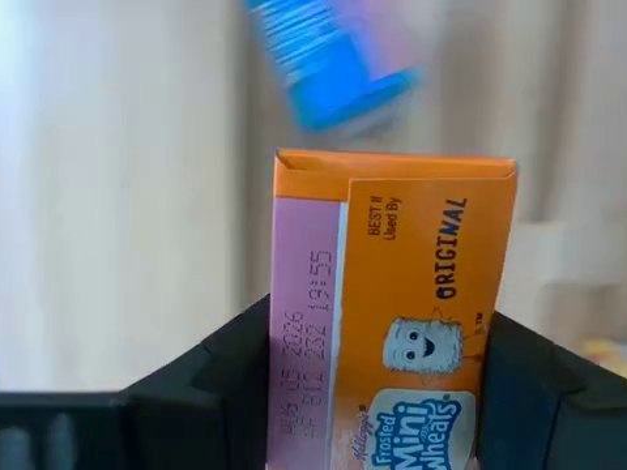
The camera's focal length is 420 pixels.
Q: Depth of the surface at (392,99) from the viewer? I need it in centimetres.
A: Roughly 28.2 centimetres
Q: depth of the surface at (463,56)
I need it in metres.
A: Roughly 0.270 metres
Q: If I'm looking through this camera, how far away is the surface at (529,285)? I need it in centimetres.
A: Roughly 28.8 centimetres
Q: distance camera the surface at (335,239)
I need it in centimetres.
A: Roughly 7.1 centimetres
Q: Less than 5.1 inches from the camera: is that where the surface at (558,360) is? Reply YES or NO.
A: YES
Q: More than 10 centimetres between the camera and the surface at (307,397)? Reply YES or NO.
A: NO
